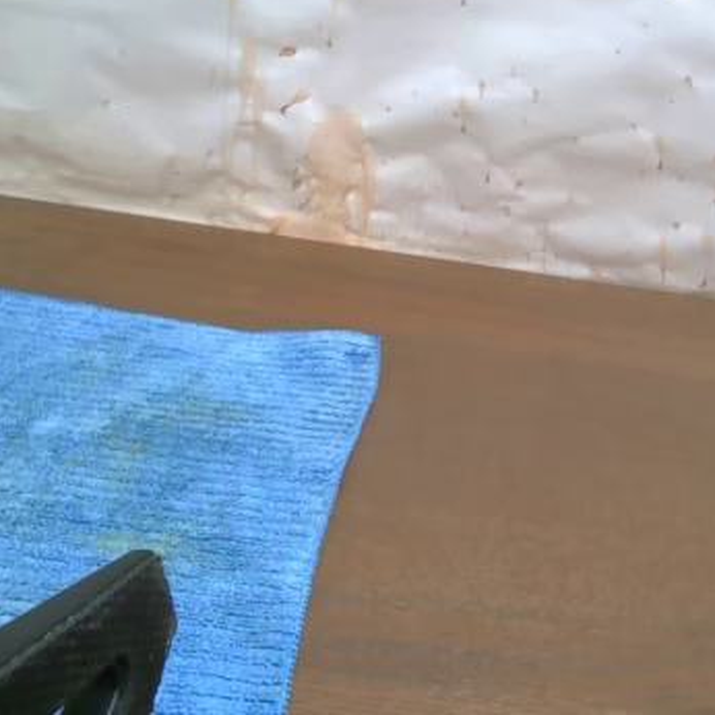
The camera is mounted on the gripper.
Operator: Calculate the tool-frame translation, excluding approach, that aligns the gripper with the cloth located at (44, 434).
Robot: Left 0.218 metres and down 0.118 metres.
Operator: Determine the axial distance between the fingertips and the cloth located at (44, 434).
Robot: 0.198 metres.
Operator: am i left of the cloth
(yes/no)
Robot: No.
